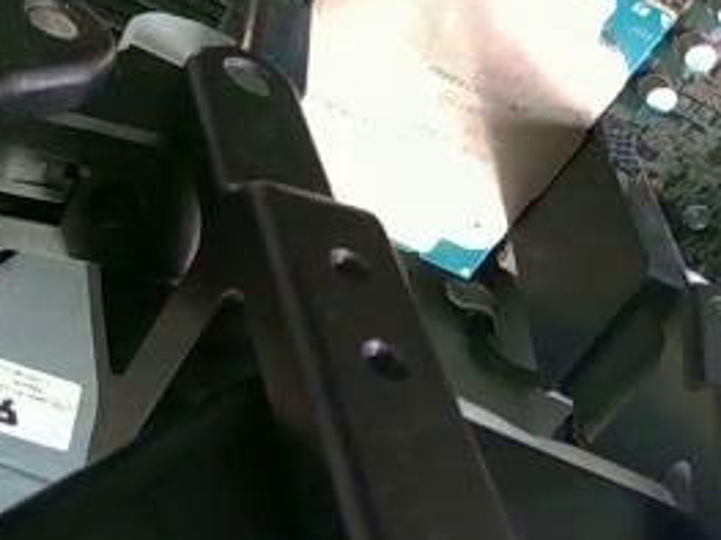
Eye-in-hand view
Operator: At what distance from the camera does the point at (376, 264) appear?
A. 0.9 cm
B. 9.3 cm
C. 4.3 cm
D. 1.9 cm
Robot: B.
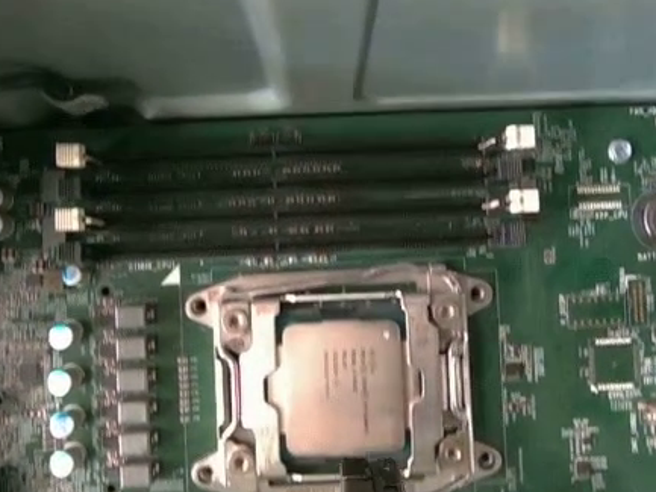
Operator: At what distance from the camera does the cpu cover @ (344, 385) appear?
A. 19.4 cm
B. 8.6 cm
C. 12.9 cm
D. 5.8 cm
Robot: A.
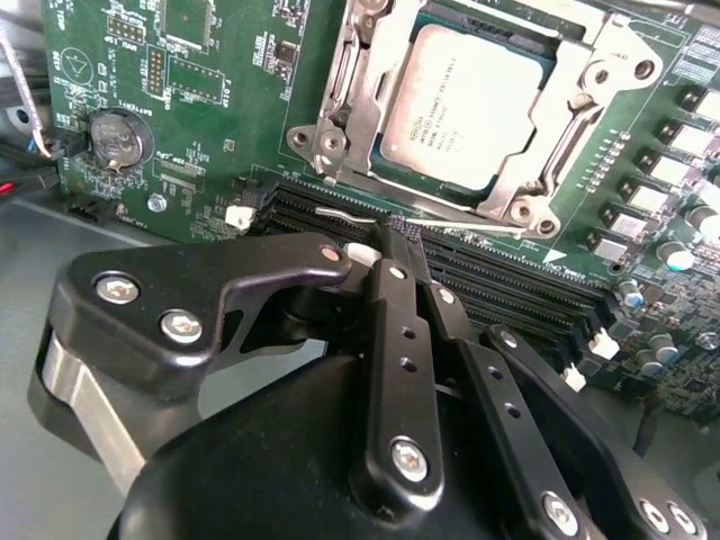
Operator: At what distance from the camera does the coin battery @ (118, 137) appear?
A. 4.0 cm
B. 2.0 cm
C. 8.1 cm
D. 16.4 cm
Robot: D.
